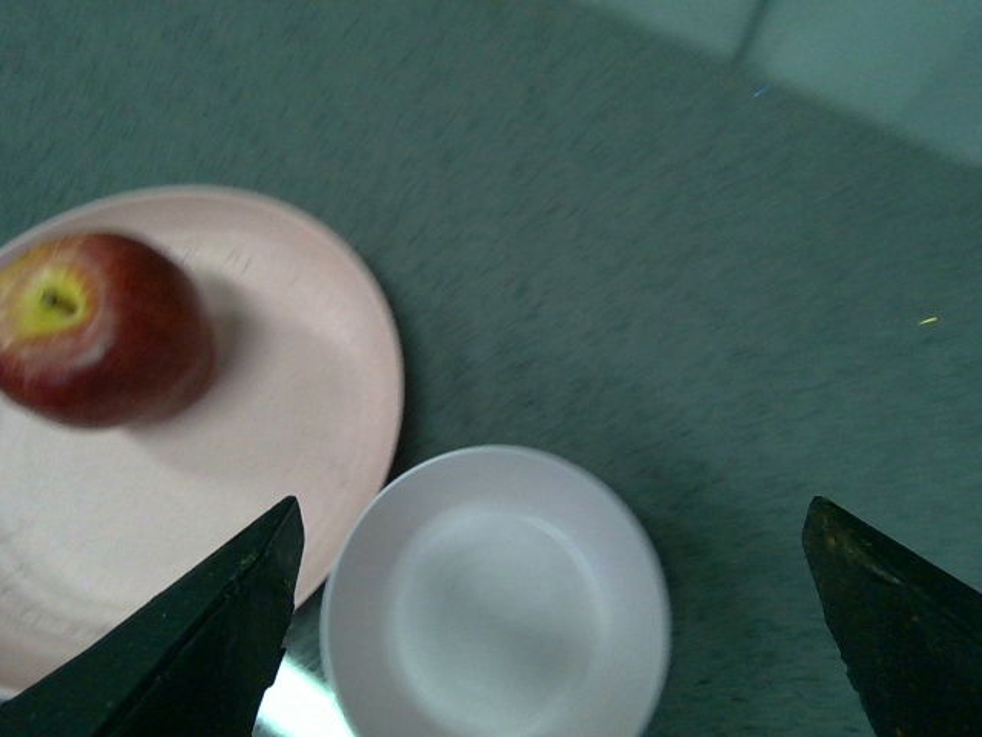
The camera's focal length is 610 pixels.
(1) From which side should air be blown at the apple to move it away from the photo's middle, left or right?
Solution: right
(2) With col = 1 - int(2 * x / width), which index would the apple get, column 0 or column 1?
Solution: column 1
